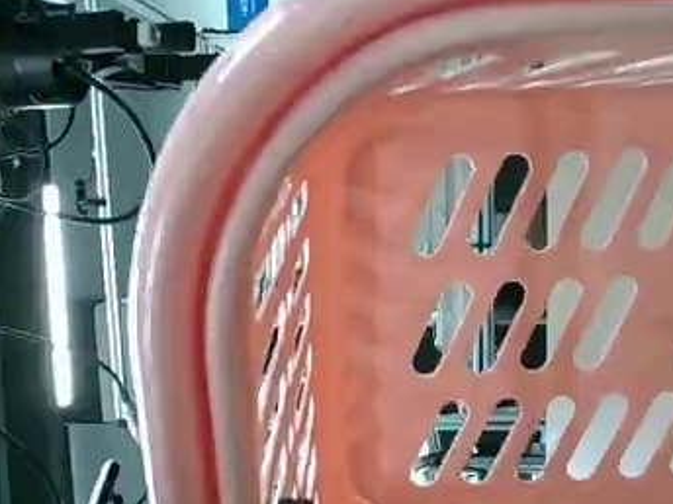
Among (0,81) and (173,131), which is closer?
(173,131)

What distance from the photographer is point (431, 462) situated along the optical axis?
29.5 centimetres

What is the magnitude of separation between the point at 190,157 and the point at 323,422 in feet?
0.61

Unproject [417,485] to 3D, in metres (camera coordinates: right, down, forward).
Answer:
(0.030, 0.087, 0.280)

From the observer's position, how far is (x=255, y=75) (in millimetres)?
88

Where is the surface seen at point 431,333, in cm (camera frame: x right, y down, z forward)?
(3.6, 3.1, 28.8)

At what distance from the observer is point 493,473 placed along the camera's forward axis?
28.4 centimetres

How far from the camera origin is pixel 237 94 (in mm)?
88

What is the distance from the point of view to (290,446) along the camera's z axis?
0.668 feet

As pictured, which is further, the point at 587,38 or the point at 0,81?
the point at 0,81

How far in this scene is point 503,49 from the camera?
0.300 feet

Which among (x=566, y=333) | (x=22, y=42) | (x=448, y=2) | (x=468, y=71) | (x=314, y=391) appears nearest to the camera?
(x=448, y=2)

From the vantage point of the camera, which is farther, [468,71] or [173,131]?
[468,71]

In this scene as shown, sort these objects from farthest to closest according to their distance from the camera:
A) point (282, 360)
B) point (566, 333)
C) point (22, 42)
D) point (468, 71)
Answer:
point (22, 42) > point (566, 333) > point (468, 71) > point (282, 360)

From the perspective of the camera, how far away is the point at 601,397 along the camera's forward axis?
0.29m

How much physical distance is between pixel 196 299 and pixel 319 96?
29 millimetres

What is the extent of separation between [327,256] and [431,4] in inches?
6.69

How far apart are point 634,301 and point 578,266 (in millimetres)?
26

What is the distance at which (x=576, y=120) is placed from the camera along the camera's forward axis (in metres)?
0.25

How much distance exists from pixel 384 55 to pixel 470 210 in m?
0.18

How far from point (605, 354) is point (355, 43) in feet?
0.75

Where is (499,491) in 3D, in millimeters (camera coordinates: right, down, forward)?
(60, 89, 280)

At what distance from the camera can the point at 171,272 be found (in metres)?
0.09
